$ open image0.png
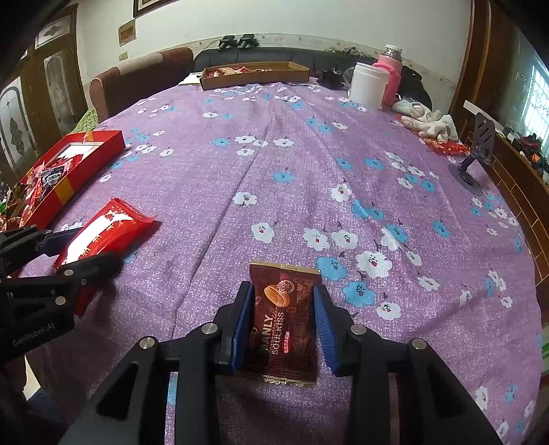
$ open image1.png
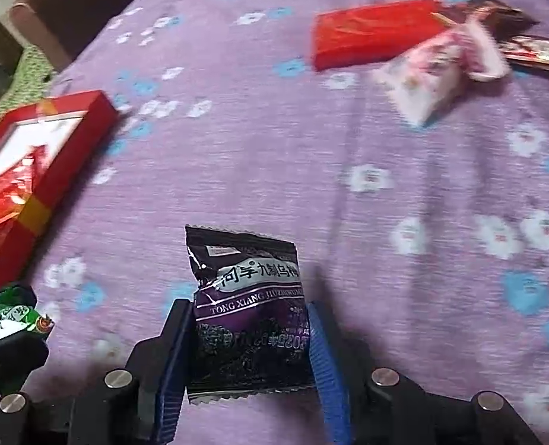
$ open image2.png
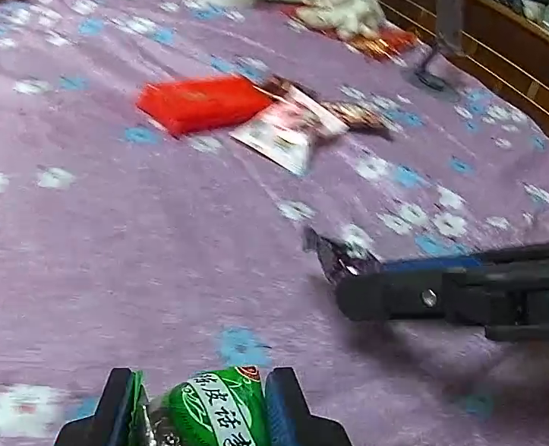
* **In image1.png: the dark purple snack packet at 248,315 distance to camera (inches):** 4
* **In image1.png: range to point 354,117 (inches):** 8
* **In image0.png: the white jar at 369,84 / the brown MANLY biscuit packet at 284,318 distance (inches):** 19
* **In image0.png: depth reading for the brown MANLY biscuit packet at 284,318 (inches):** 4
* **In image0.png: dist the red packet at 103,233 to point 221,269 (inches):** 4
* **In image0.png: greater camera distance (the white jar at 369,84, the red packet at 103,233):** white jar
